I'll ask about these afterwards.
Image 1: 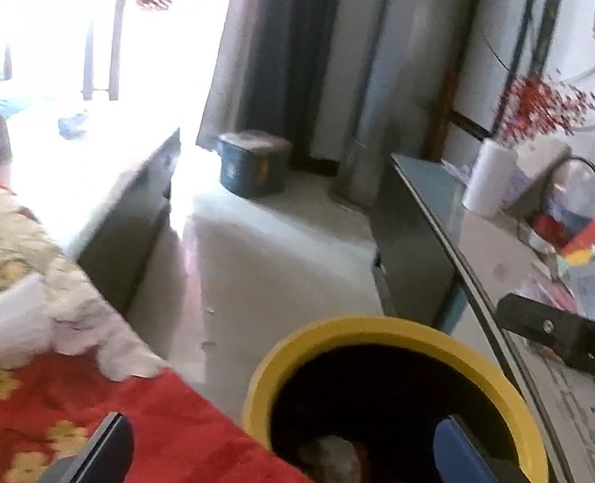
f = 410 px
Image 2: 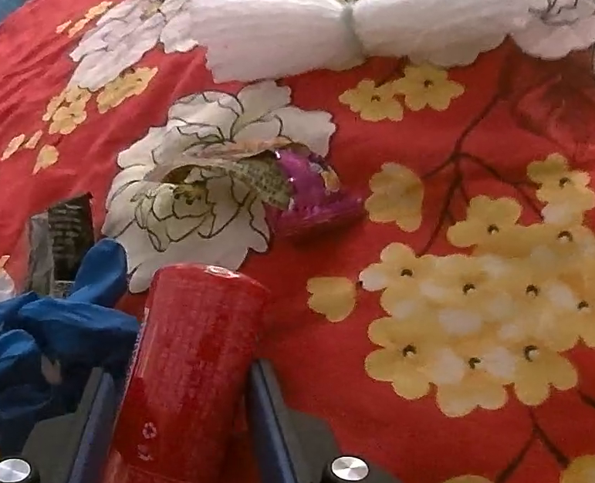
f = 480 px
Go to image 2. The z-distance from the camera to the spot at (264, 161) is 0.5 ft.
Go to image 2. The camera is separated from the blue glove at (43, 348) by 0.4 ft.
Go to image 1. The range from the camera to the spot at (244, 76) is 6.1 ft.
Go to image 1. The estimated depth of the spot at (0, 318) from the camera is 0.6 ft.
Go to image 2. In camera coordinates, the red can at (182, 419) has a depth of 0.3 ft.
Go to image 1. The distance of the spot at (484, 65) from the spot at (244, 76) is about 3.6 ft.
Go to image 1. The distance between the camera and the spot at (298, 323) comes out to 3.8 ft.
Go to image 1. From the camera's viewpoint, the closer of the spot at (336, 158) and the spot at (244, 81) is the spot at (244, 81).
